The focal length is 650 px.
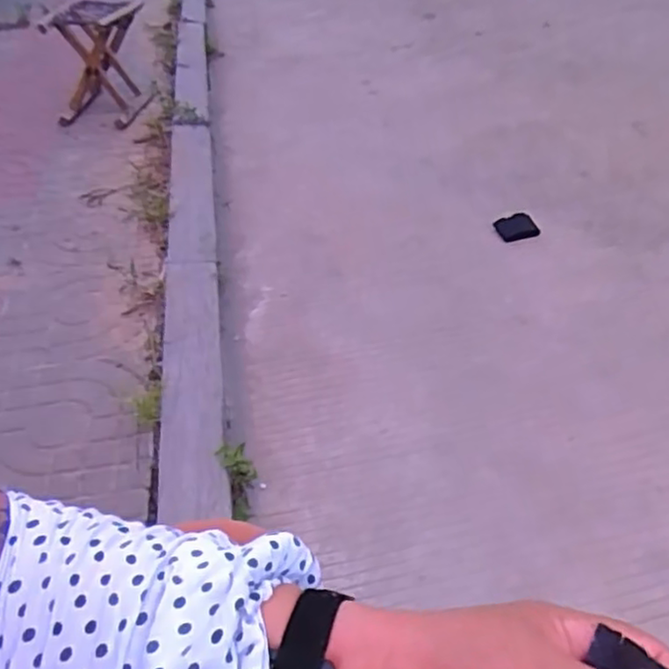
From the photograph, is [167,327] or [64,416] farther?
[167,327]

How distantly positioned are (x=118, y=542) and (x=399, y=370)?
1033 mm

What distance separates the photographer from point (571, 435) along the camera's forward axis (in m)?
1.154

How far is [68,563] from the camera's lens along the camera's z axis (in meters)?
0.293

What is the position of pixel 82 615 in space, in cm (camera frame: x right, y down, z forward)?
(-10.8, 12.1, 28.0)

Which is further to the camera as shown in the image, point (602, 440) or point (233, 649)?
point (602, 440)

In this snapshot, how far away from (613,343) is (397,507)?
0.568 m

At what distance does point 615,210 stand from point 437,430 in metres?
1.008

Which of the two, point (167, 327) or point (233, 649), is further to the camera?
point (167, 327)

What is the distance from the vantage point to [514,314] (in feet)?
4.649

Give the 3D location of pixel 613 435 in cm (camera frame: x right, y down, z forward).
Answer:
(49.4, 17.8, 114.4)

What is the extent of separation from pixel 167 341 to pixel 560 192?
1.113 metres

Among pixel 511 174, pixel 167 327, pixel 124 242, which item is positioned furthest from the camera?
pixel 511 174

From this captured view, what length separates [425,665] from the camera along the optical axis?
10.40 inches

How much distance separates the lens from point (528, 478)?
3.647 ft

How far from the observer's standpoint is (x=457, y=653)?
265 millimetres

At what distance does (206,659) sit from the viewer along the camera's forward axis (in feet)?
0.858

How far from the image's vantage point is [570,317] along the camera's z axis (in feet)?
4.478

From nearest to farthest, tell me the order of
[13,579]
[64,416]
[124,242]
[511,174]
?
1. [13,579]
2. [64,416]
3. [124,242]
4. [511,174]

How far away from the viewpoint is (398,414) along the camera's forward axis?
3.984 ft

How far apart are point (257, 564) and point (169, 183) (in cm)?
151.0

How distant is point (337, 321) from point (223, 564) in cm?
113.0

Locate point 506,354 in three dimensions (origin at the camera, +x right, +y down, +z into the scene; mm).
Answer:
(353, 41, 1328)
